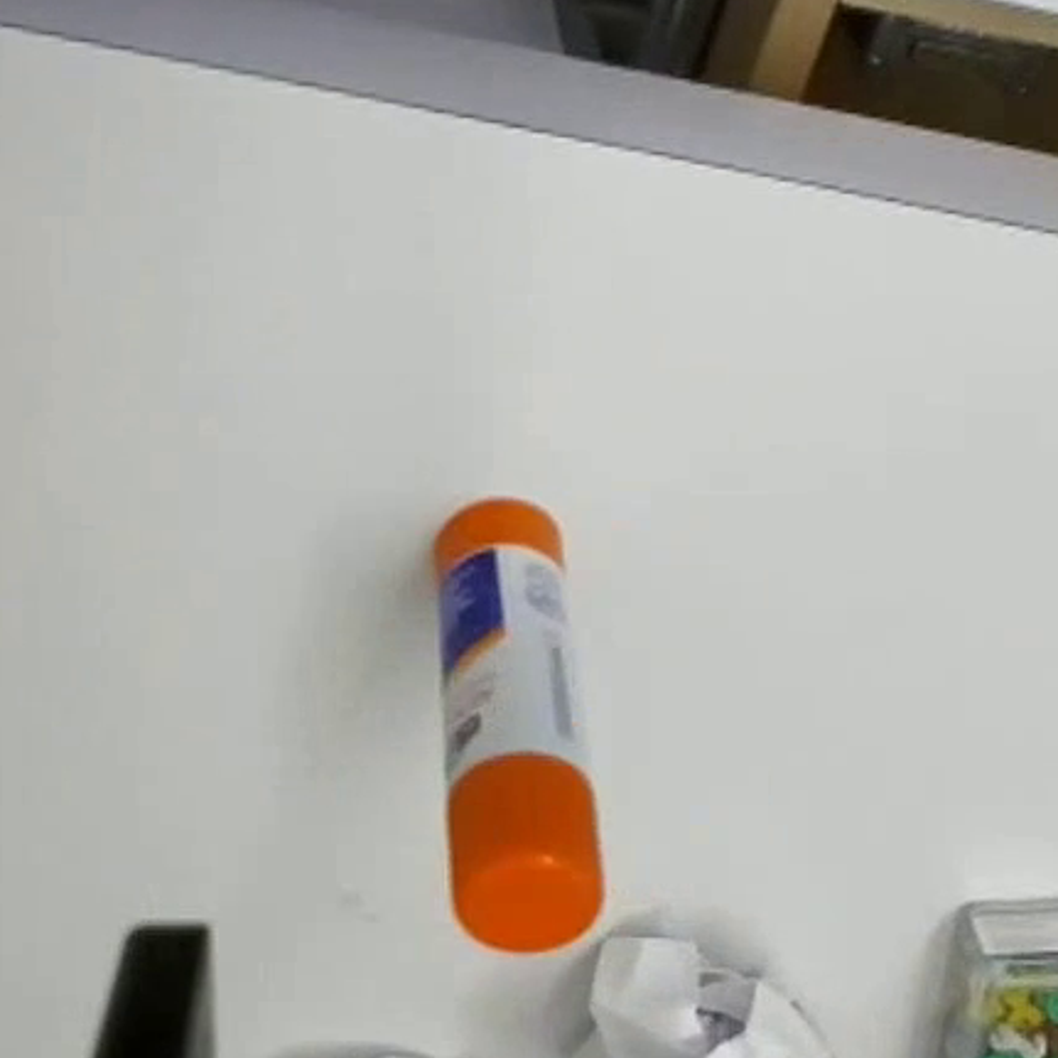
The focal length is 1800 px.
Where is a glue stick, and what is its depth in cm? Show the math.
Pixel: (516, 720)
Edges: (446, 732), (581, 719)
Apparent size = sqrt((581 - 446)^2 + (732 - 719)^2) = 136 px
Actual size ≈ 2.5 cm
Distance from the camera = focal length * actual size / apparent size = 1800 * 2.5 / 136 = 33.1 cm
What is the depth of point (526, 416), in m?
0.364
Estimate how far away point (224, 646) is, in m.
0.405
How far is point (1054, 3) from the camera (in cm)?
36.2
